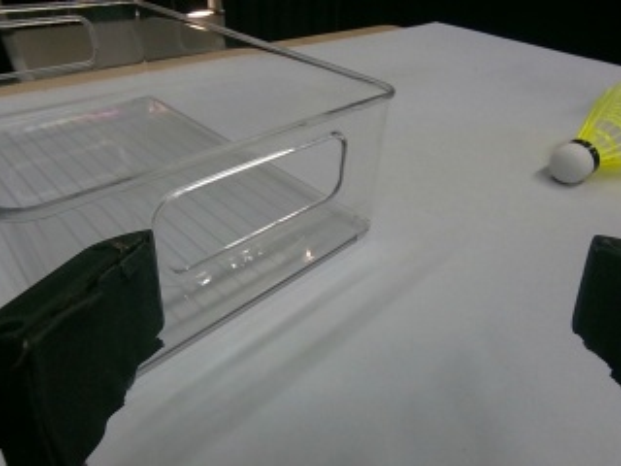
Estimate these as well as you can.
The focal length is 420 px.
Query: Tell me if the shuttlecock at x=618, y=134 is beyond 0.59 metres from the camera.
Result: No
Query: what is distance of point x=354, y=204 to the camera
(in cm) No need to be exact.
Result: 21 centimetres
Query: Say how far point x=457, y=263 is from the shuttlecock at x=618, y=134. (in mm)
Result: 164 millimetres
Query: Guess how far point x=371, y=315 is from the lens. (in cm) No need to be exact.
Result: 19 centimetres
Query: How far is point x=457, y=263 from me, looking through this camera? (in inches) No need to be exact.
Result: 8 inches
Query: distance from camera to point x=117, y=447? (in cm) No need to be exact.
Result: 14 centimetres
